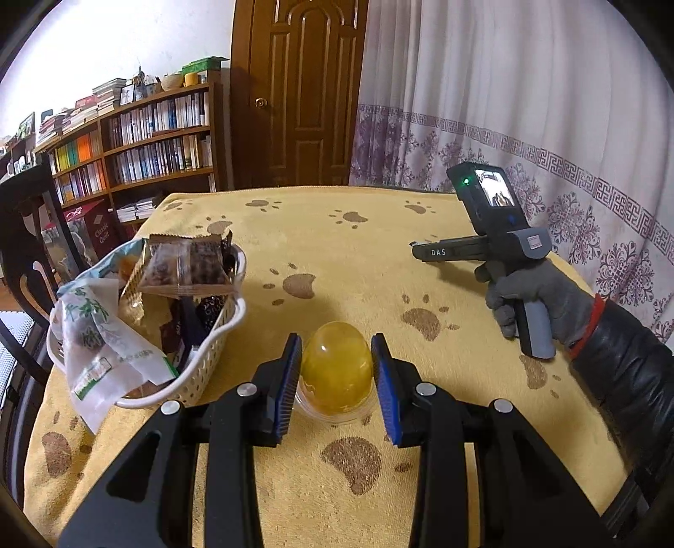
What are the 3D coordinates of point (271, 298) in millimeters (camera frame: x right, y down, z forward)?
(-67, 24, 272)

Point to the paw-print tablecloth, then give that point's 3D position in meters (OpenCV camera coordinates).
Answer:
(337, 261), at (0.004, -0.018, 0.332)

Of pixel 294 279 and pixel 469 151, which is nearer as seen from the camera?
pixel 294 279

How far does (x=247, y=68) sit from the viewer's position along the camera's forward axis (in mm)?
1144

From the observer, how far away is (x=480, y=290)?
12.07 inches

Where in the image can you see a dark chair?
(30, 236)

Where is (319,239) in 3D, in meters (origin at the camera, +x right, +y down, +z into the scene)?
(-0.021, -0.052, 0.372)

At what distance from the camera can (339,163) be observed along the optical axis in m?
1.660

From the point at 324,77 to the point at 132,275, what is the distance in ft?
5.522

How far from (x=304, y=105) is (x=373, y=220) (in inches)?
54.81

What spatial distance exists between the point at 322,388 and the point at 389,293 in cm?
20.3

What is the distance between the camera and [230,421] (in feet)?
0.202

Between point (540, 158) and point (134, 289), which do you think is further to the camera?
point (540, 158)

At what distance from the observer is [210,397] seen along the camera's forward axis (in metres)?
0.174

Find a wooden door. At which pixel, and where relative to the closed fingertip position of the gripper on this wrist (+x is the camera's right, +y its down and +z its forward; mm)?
[299, 93], offset (-218, -1179, 1195)

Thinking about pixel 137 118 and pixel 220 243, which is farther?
pixel 137 118

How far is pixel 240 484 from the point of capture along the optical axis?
0.041m

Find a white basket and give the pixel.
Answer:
(203,360)

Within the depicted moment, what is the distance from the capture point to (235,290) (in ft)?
0.545

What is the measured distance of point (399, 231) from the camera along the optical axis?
411 mm

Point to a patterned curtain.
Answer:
(527, 106)

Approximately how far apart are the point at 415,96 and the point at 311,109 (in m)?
0.757
